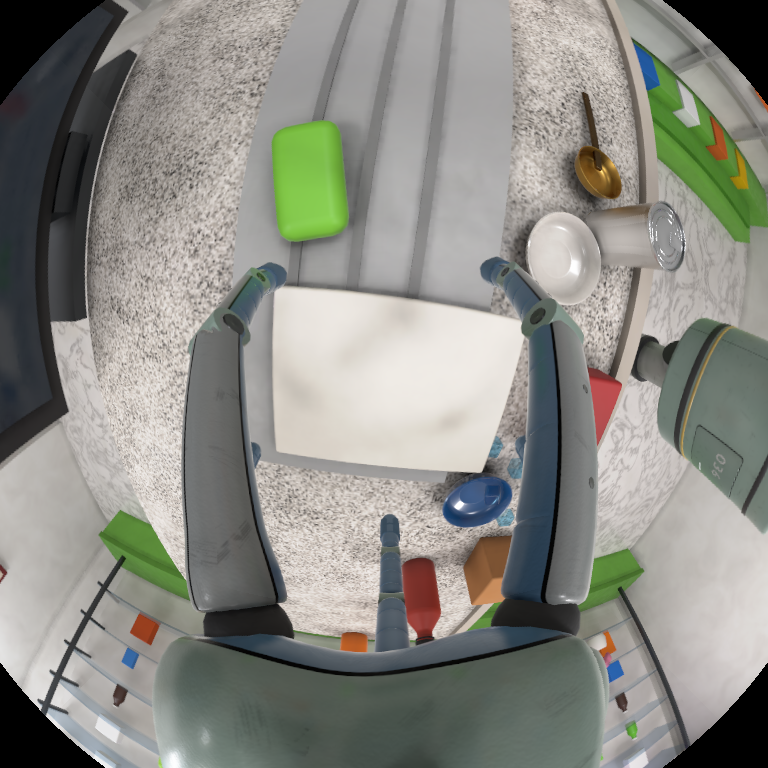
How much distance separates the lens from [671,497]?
181.5 cm

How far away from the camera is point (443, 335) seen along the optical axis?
0.251 m

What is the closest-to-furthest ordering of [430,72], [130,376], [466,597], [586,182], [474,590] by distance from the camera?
[430,72], [586,182], [130,376], [474,590], [466,597]

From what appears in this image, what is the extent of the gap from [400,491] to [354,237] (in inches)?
12.50

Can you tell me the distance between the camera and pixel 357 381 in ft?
0.877

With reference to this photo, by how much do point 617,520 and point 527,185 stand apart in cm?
306.5

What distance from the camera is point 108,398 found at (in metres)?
0.324

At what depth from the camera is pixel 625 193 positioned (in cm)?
21.7

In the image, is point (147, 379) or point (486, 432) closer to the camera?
point (486, 432)

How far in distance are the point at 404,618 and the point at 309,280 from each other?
0.851 feet

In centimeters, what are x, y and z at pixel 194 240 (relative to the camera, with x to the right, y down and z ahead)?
(-21.8, -16.5, 24.9)

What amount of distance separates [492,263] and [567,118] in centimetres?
32.2

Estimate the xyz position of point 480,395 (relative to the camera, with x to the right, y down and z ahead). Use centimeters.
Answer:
(9.6, 1.1, 27.3)

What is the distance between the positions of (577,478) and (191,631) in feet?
10.236

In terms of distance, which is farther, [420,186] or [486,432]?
[486,432]

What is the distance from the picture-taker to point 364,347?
0.837 feet

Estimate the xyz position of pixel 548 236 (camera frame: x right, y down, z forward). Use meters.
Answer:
(0.177, -0.159, 0.244)

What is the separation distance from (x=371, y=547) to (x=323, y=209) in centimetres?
47.3

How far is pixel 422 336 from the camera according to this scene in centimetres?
25.1

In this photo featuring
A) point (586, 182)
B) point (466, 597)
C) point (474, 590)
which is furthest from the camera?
point (466, 597)

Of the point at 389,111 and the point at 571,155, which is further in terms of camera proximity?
the point at 571,155

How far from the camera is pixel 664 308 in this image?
115.2cm

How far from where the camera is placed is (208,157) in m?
0.210
